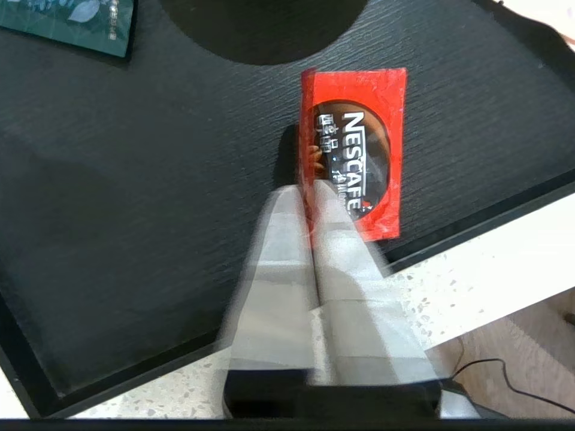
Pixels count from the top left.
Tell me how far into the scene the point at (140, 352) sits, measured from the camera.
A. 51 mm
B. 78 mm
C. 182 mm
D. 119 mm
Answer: C
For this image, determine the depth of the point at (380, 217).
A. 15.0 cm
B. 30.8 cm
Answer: A
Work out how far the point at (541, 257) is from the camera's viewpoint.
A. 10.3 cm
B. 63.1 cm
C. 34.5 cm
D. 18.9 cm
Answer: D
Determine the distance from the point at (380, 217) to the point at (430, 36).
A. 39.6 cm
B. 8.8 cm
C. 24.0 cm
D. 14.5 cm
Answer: B
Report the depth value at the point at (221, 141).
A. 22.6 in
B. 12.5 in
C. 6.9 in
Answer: C
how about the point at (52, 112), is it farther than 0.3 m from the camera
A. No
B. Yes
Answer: A
